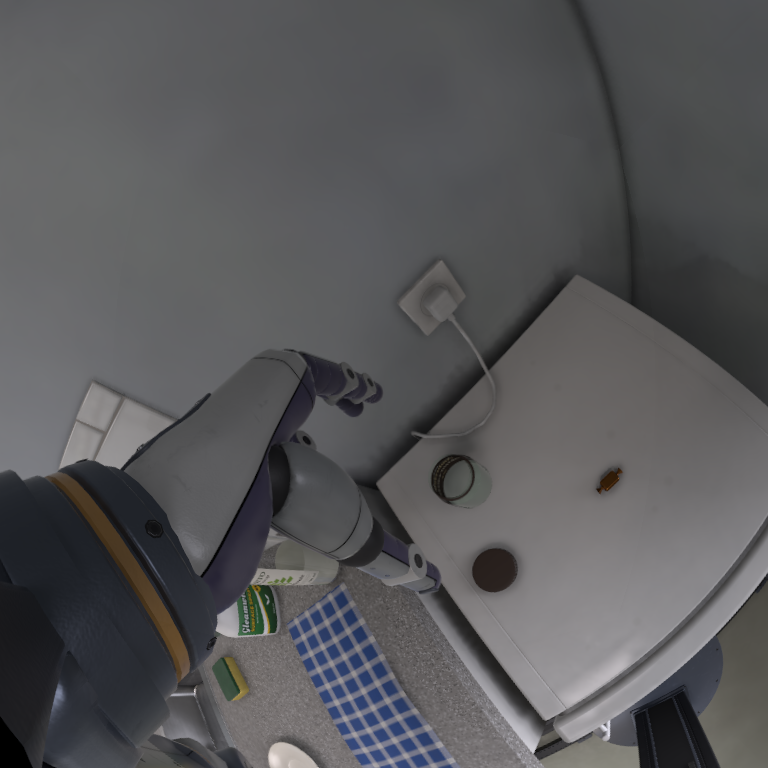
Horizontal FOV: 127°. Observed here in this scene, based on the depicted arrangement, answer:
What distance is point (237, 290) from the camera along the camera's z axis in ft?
1.087

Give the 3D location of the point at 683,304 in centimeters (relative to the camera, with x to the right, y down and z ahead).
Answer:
(76.5, -20.3, 63.3)

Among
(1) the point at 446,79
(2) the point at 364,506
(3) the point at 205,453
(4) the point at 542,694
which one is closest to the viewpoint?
(3) the point at 205,453

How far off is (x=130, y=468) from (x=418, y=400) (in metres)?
0.537

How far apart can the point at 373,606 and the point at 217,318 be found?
0.458m

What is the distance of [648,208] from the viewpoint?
519 mm

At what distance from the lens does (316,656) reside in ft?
1.500

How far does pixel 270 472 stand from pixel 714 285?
0.889 meters

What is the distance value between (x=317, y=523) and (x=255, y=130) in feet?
1.067

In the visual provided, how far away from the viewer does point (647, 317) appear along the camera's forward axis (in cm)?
44.7

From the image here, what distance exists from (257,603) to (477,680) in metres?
0.395

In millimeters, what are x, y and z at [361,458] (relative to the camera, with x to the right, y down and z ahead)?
(-40, 134, 611)

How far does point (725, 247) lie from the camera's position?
1.293 ft

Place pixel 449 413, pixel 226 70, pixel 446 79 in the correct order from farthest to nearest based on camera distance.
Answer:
1. pixel 449 413
2. pixel 446 79
3. pixel 226 70

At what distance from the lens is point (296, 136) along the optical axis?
0.864 feet

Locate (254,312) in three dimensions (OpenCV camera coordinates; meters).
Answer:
(-0.142, -0.079, 0.356)

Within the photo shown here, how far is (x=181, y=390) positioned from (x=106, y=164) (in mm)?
264

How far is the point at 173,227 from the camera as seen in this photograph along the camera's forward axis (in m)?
0.259

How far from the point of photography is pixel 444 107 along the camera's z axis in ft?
0.993

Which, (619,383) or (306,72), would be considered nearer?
(306,72)

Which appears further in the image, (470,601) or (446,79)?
(470,601)

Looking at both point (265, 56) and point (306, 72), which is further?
point (306, 72)

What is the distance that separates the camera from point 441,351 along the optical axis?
546mm
